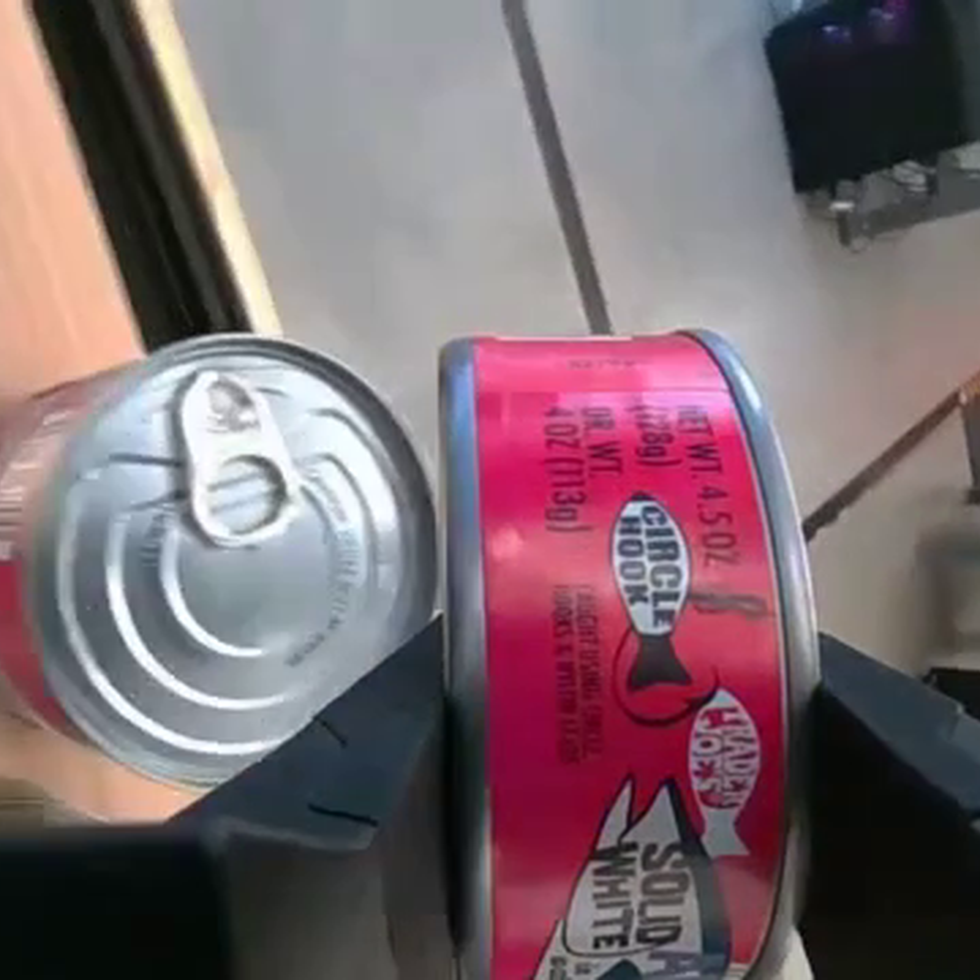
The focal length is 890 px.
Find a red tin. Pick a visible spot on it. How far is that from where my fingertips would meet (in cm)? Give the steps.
Where the fingertips would meet: pixel (621, 641), depth ≈ 10.9 cm
Red tin: pixel (611, 654), depth ≈ 7.8 cm
Ahead = object depth − fingertip depth = 7.8 − 10.9 = -3.1 cm
Right of the fingertips ≈ -0.4 cm
Down from the fingertips ≈ -0.4 cm
Total distance = √(ahead² + right² + down²) = √((-3.1)² + (-0.4)² + (-0.4)²) = 3.2 cm
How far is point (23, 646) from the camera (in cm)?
14.5
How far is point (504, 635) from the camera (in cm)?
7.8
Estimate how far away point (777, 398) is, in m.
2.422
